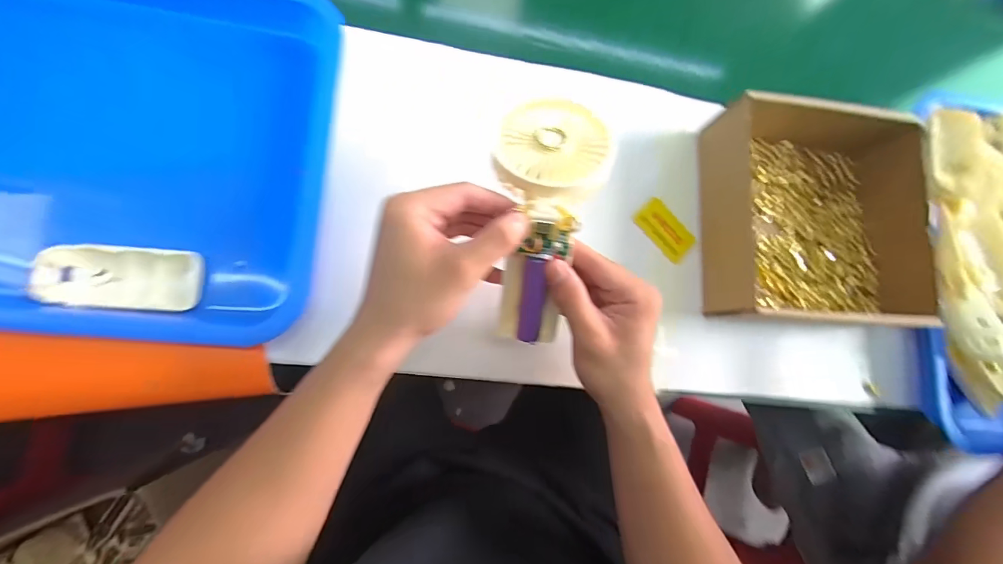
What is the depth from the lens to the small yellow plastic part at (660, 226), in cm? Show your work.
Opposite edges: (642, 205), (687, 253)
Real span parallel to the image plane ≈ 6.7 cm
Span in pixels = √((687 − 642)² + (253 − 205)²) = 66 px
Focal length ≈ 420 px
Distance from the camera = focal length × real span / span in pixels = 420 × 6.7 / 66 = 42.6 cm
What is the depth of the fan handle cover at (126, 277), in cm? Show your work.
Opposite edges: (29, 273), (204, 282)
Real span parallel to the image plane ≈ 13.5 cm
Span in pixels = √((204 − 29)² + (282 − 273)²) = 175 px
Distance from the camera = focal length × real span / span in pixels = 420 × 13.5 / 175 = 32.4 cm
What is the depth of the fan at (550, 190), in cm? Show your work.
Opposite edges: (577, 103), (500, 335)
Real span parallel to the image plane ≈ 17.7 cm
Span in pixels = √((577 − 500)² + (335 − 103)²) = 244 px
Distance from the camera = focal length × real span / span in pixels = 420 × 17.7 / 244 = 30.5 cm
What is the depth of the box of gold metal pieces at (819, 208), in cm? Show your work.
Opposite edges: (700, 208), (927, 208)
Real span parallel to the image plane ≈ 22.8 cm
Span in pixels = 927 − 700 = 227 px
Distance from the camera = focal length × real span / span in pixels = 420 × 22.8 / 227 = 42.2 cm
